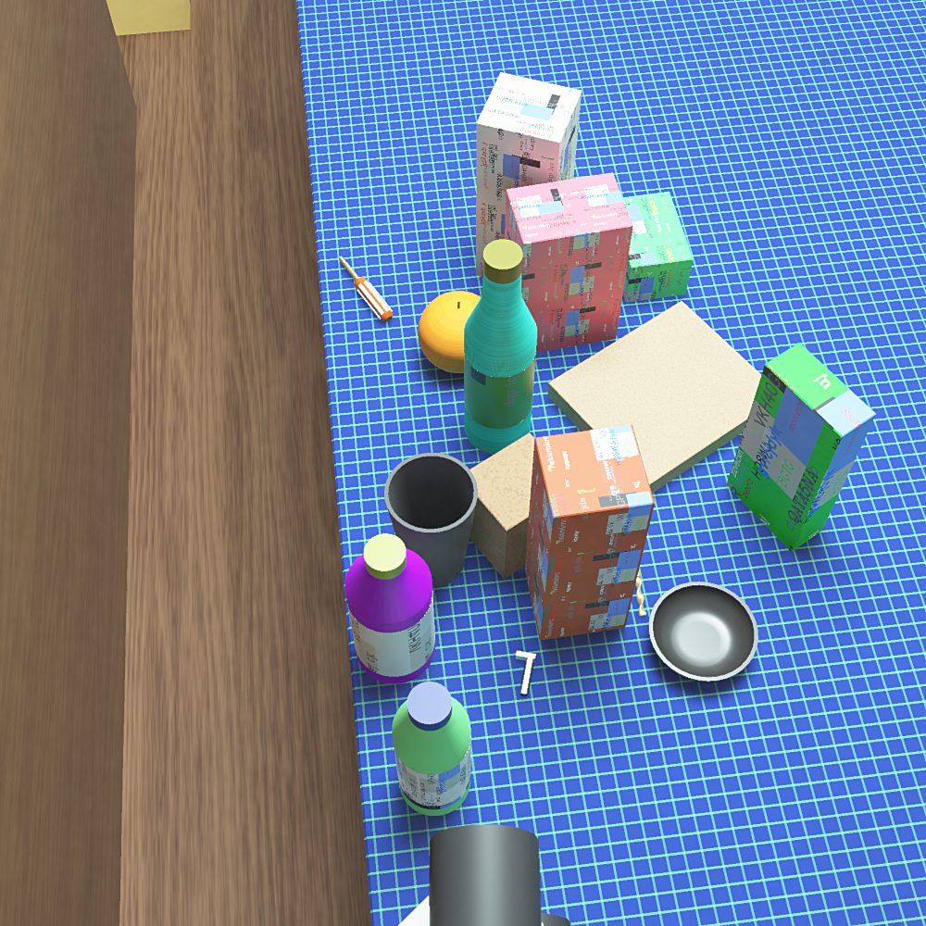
**How far from the camera would you say the bowl near (703,631) is?**
~1.049 m

**From where this photo was taken, how far away is the box near (571,256)?**
~1.104 m

**What's the length of the vector from the spot at pixel (525,906) to the bowl near (703,631)?**
~0.489 m

**How far does the camera sit from the spot at pixel (481,713)?**
~1.016 m

**Compare the depth of the spot at pixel (111,412) and the spot at pixel (666,597). Which is farther?**
the spot at pixel (111,412)

**How far is the spot at pixel (111,412) located from the box near (571,256)?**
~1.051 m

**hey which is further back, the spot at pixel (525,906) or the spot at pixel (603,774)**
the spot at pixel (603,774)

